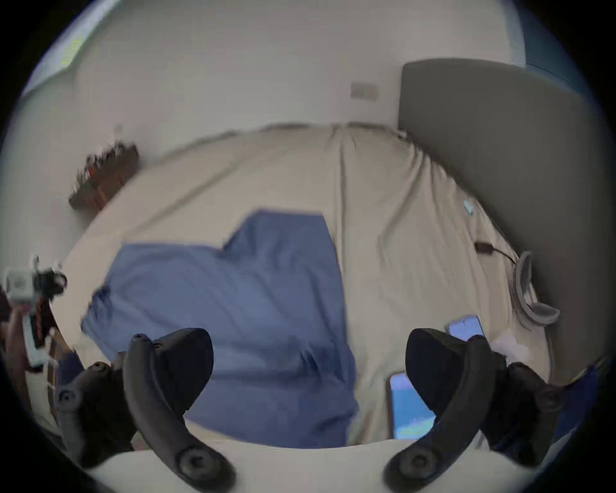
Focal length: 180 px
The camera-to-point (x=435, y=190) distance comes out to 47.5cm.
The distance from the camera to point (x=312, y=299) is 27.8cm.
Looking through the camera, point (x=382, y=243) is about 34.3cm away.
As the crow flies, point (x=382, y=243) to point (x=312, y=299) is 17.8cm.
